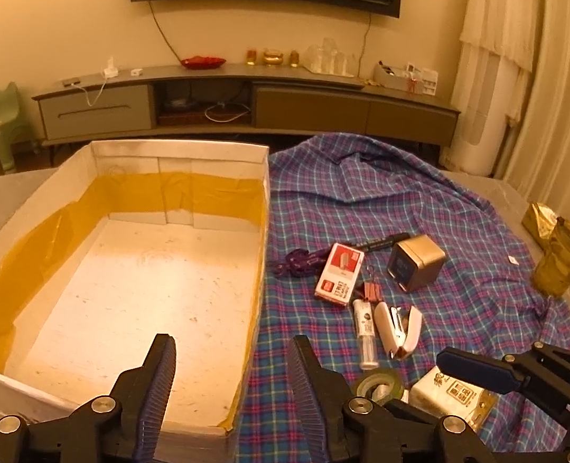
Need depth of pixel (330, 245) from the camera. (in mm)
Roughly 427 mm from the viewpoint.

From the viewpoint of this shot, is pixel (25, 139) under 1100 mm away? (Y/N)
N

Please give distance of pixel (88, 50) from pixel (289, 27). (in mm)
About 1129 mm.

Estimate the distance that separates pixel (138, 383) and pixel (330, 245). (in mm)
Roughly 364 mm in a straight line.

